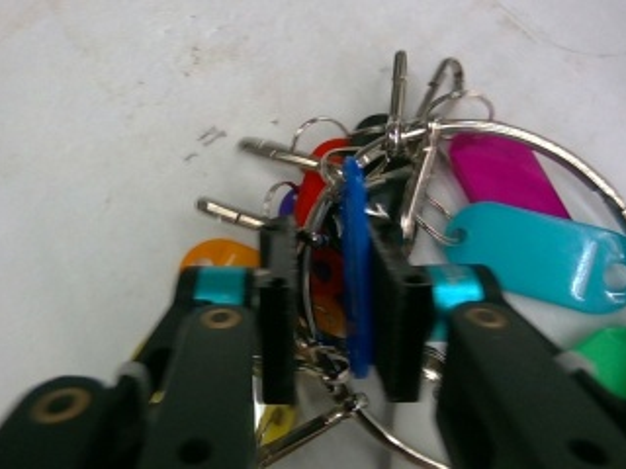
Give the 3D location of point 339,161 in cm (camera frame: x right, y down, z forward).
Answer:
(0.6, -1.9, 10.9)

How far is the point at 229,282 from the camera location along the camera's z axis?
77 mm

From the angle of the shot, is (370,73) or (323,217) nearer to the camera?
(323,217)

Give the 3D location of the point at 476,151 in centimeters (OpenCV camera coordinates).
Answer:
(4.4, -2.3, 12.0)

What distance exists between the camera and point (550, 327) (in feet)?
0.368

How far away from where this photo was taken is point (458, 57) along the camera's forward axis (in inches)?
5.35

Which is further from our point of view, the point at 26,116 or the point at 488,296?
the point at 26,116

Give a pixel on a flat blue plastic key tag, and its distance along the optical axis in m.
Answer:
(355, 264), 0.087 m

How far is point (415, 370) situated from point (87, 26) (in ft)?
0.537

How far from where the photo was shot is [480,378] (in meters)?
0.059

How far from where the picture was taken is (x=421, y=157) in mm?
113

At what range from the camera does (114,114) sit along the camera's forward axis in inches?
5.54

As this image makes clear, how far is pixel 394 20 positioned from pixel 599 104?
6.6 cm

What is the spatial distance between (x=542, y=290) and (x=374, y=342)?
52mm

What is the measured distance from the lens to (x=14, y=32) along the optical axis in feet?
0.508

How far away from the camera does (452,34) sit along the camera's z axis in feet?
0.454

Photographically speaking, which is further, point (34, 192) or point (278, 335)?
point (34, 192)

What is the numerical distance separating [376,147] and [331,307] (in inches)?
1.80
